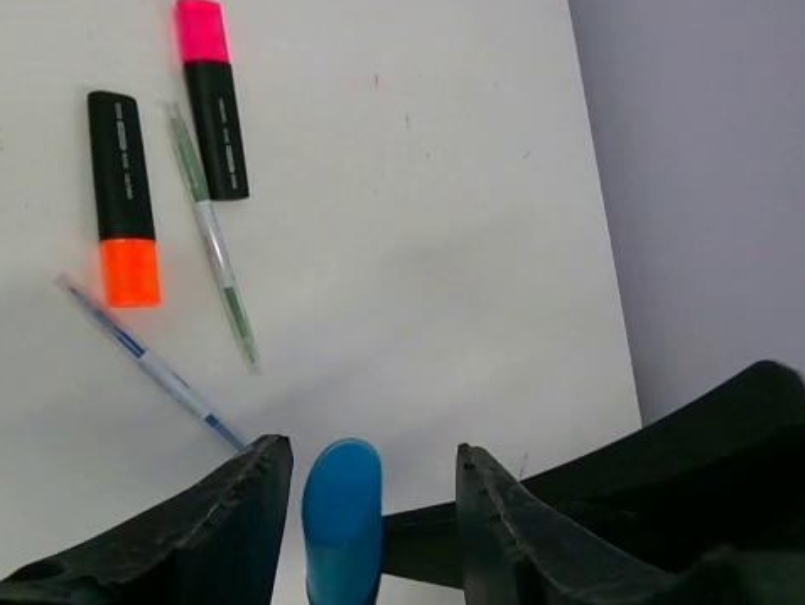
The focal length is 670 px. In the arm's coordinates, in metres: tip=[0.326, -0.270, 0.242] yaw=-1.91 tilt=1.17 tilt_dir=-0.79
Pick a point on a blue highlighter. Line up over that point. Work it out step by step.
Blue highlighter: at (345, 489)
Where the gripper would land: (42, 446)
Error right in the image ≈ -0.014 m (measured in the arm's xy plane; from this camera angle, the point appears right of the landing spot)
Error up in the image ≈ -0.006 m
Image right, in the arm's axes = (cos(yaw), sin(yaw)) = (cos(-1.91), sin(-1.91)) = (-0.333, -0.943)
Image up, in the arm's axes = (-sin(yaw), cos(yaw)) = (0.943, -0.333)
Move = error right × image right + error up × image up = -0.014 × (-0.333, -0.943) + (-0.006) × (0.943, -0.333) = (-0.001, 0.015) m
Target = tip + move = (0.326, -0.270) + (-0.001, 0.015) = (0.325, -0.255) m
Length of the move = √((-0.001)² + 0.015²) = 0.015 m
Lined up before moving (within 0.02 m)? 0.015 < 0.02, so yes
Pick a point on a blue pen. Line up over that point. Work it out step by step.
Blue pen: at (152, 362)
Where the gripper would land: (42, 446)
Error right in the image ≈ 0.050 m
Error up in the image ≈ 0.043 m
Image right, in the arm's axes = (cos(yaw), sin(yaw)) = (cos(-1.91), sin(-1.91)) = (-0.333, -0.943)
Image up, in the arm's axes = (-sin(yaw), cos(yaw)) = (0.943, -0.333)
Move = error right × image right + error up × image up = 0.050 × (-0.333, -0.943) + 0.043 × (0.943, -0.333) = (0.024, -0.061) m
Target = tip + move = (0.326, -0.270) + (0.024, -0.061) = (0.350, -0.331) m
Length of the move = √(0.024² + (-0.061)²) = 0.066 m
Lined up before moving (within 0.02 m)? 0.066 ≥ 0.02, so no
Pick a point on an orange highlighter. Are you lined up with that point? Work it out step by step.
Orange highlighter: at (122, 193)
Where the gripper would land: (42, 446)
Error right in the image ≈ 0.024 m
Error up in the image ≈ 0.123 m
Image right, in the arm's axes = (cos(yaw), sin(yaw)) = (cos(-1.91), sin(-1.91)) = (-0.333, -0.943)
Image up, in the arm's axes = (-sin(yaw), cos(yaw)) = (0.943, -0.333)
Move = error right × image right + error up × image up = 0.024 × (-0.333, -0.943) + 0.123 × (0.943, -0.333) = (0.108, -0.064) m
Target = tip + move = (0.326, -0.270) + (0.108, -0.064) = (0.434, -0.334) m
Length of the move = √(0.108² + (-0.064)²) = 0.126 m
Lined up (within 0.02 m)? 0.126 ≥ 0.02, so no
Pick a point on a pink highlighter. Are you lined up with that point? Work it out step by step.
Pink highlighter: at (201, 32)
Where the gripper would land: (42, 446)
Error right in the image ≈ 0.059 m
Error up in the image ≈ 0.219 m
Image right, in the arm's axes = (cos(yaw), sin(yaw)) = (cos(-1.91), sin(-1.91)) = (-0.333, -0.943)
Image up, in the arm's axes = (-sin(yaw), cos(yaw)) = (0.943, -0.333)
Move = error right × image right + error up × image up = 0.059 × (-0.333, -0.943) + 0.219 × (0.943, -0.333) = (0.187, -0.129) m
Target = tip + move = (0.326, -0.270) + (0.187, -0.129) = (0.513, -0.399) m
Length of the move = √(0.187² + (-0.129)²) = 0.227 m
Lined up (within 0.02 m)? 0.227 ≥ 0.02, so no
